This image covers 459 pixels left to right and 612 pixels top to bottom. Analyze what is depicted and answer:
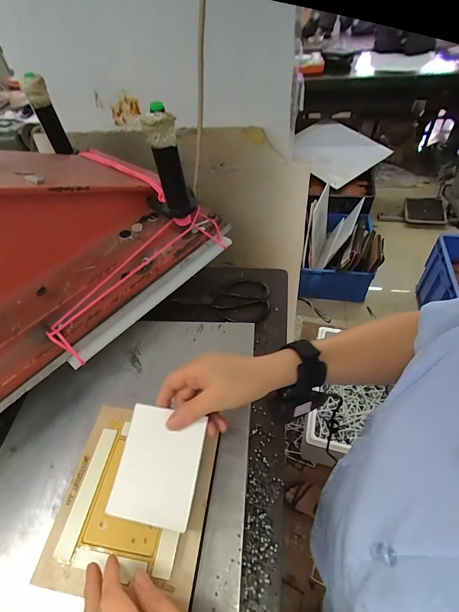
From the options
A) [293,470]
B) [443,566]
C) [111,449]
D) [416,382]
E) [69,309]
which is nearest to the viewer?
[443,566]

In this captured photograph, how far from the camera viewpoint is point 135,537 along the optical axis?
31.7cm

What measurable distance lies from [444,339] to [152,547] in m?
0.335

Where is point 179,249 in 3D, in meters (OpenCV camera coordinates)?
(-0.077, -0.087, 0.490)

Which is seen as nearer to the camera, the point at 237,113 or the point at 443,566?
the point at 443,566

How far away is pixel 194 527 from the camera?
1.063 ft

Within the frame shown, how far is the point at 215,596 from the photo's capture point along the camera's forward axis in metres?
0.303

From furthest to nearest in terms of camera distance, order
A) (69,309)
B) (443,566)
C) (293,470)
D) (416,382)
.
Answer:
(293,470) → (69,309) → (416,382) → (443,566)

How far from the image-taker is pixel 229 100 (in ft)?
2.504

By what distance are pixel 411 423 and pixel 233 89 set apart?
0.721 m

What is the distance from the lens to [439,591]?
7.49 inches

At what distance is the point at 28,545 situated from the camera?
0.341 m

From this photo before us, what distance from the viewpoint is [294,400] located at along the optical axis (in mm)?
372

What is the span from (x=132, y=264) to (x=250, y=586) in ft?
1.361

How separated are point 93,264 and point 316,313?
5.203 feet

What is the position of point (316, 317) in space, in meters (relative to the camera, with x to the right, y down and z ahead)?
(0.509, 0.068, 1.857)

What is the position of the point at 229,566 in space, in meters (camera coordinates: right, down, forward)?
(0.000, 0.260, 0.316)

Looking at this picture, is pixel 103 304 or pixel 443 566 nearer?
pixel 443 566

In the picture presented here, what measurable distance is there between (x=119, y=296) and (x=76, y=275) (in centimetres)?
6.9

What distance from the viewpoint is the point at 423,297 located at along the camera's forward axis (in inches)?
73.72

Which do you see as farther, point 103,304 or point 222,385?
point 103,304

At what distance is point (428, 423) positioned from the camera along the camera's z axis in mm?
248

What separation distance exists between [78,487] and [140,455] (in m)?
0.090
